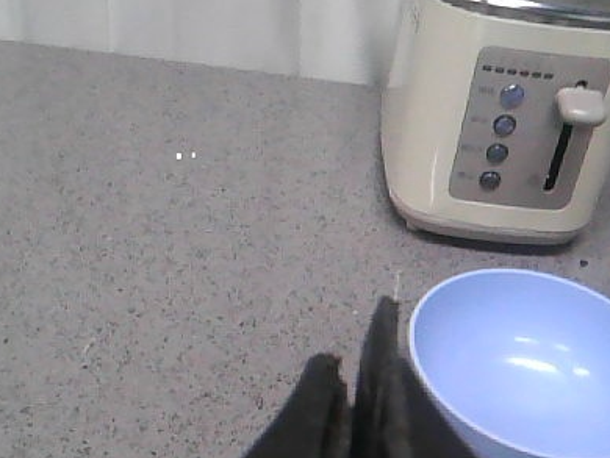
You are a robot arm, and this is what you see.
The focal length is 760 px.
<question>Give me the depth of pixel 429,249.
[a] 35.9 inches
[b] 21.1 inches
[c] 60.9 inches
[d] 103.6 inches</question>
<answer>[b] 21.1 inches</answer>
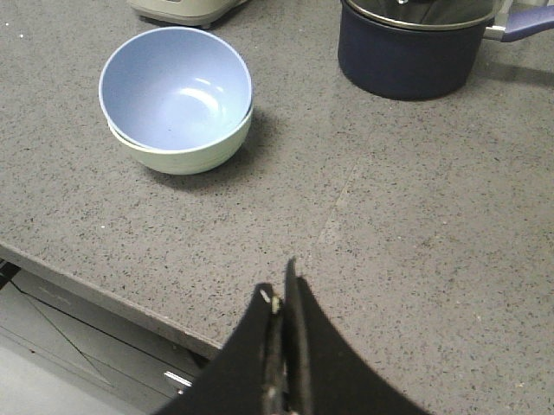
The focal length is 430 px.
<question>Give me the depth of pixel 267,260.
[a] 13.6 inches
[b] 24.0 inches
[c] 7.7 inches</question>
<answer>[a] 13.6 inches</answer>
